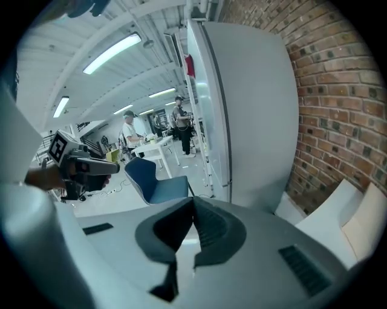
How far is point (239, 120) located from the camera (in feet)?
1.150

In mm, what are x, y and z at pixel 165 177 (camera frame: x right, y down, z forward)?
(-600, 543, 2000)

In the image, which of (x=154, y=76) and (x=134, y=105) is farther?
(x=134, y=105)

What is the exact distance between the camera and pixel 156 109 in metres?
3.777

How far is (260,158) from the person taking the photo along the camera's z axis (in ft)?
1.365

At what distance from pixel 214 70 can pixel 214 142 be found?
0.328 m

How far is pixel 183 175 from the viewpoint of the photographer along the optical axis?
1916mm

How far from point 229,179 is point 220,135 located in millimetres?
245

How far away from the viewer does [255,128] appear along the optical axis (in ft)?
1.184

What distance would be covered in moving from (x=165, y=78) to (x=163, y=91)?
0.644 metres

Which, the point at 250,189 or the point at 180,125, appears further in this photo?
the point at 180,125

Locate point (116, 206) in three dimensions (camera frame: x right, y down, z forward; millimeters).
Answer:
(-1442, 1005, 1293)

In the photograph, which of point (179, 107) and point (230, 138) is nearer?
point (230, 138)

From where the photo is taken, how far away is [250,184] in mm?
475

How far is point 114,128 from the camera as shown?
3696 millimetres

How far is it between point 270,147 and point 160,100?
4.385 metres

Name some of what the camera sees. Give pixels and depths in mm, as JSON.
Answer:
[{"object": "blue chair", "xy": [154, 182], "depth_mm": 995}]

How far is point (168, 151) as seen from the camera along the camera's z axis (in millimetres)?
3538
